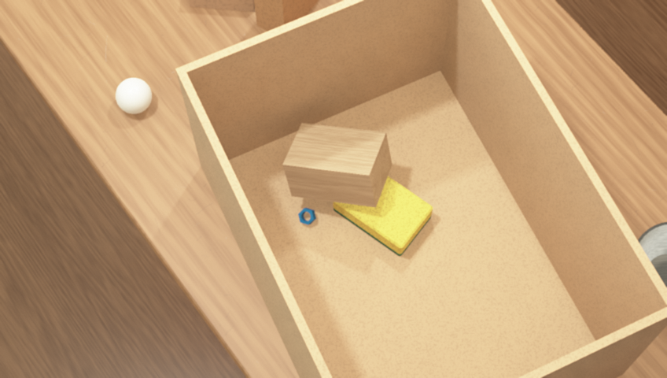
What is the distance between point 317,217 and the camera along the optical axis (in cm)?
126.4

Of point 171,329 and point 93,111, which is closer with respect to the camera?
point 93,111

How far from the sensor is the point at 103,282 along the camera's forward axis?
6.937 ft

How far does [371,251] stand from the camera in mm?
1248

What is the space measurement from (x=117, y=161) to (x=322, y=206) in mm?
233

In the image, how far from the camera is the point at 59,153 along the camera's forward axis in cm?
221.5

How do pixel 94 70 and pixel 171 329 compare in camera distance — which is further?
pixel 171 329

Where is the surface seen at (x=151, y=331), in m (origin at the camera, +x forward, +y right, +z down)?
(2.078, -0.323, 0.253)

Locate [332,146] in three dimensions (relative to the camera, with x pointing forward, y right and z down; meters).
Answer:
(1.214, -0.001, -0.044)

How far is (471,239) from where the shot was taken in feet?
4.113

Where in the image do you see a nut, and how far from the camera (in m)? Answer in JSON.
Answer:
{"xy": [302, 216], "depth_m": 1.257}

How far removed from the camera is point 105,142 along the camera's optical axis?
4.277ft

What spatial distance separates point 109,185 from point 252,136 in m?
0.167

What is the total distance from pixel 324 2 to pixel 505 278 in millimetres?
391

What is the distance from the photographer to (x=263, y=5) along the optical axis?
1.309 metres

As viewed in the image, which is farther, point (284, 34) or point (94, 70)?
point (94, 70)

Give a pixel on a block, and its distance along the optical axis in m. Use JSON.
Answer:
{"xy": [338, 164], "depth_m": 1.194}

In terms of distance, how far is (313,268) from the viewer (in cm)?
124.1
